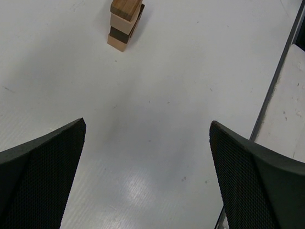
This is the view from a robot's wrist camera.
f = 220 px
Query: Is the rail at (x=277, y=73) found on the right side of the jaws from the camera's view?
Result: yes
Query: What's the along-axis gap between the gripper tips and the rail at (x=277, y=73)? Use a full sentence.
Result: The gripper's remaining advance to be level with the rail at (x=277, y=73) is 25.0 cm.
